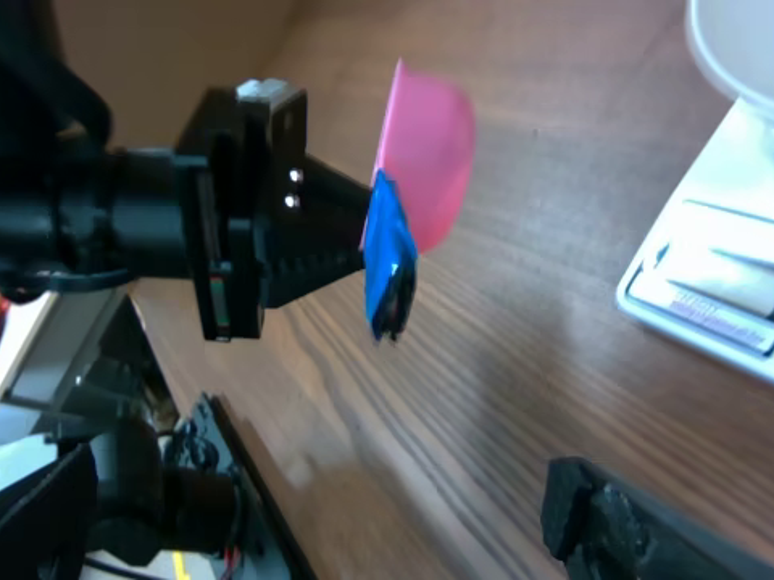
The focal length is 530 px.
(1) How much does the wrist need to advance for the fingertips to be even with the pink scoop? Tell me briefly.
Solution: Something like 4.8 in.
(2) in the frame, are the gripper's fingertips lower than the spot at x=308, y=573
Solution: No.
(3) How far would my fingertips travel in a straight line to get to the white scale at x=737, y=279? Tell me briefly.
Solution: It's 9.2 in.
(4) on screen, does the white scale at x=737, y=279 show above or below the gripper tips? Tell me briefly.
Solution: In the shot, the white scale at x=737, y=279 is above the gripper tips.
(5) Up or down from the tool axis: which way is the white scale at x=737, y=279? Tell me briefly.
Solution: Move down.
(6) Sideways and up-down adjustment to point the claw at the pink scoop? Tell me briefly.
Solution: It needs 1.4 in to the right and 1.7 in up.
